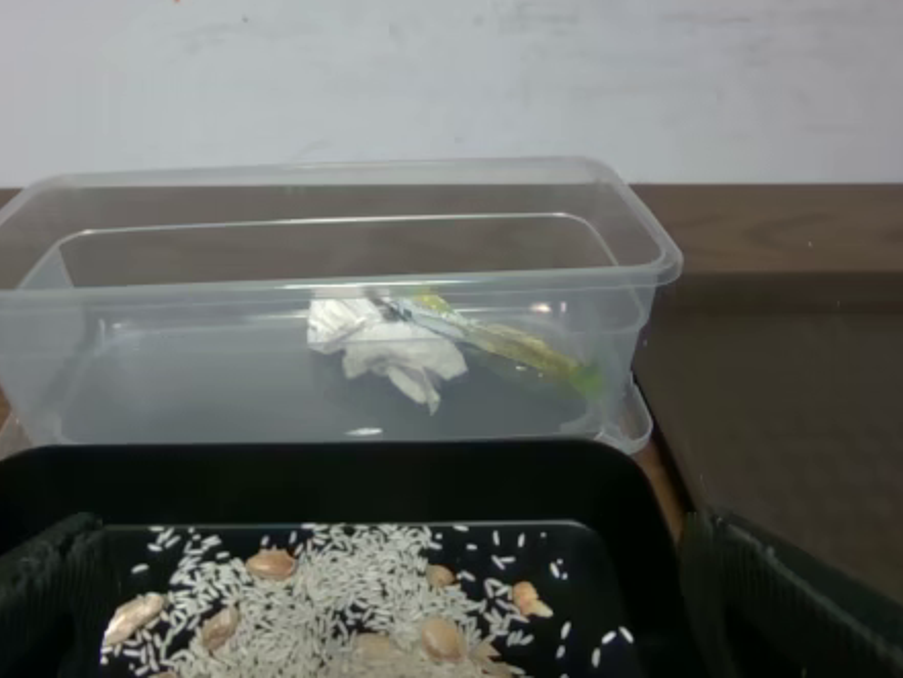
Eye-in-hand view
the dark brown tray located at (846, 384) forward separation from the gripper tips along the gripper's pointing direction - 9 in
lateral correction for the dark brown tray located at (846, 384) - Right
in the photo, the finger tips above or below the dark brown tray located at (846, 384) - Below
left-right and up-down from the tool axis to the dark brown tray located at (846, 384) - 10 in to the right / 5 in down
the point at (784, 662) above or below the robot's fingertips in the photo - Below
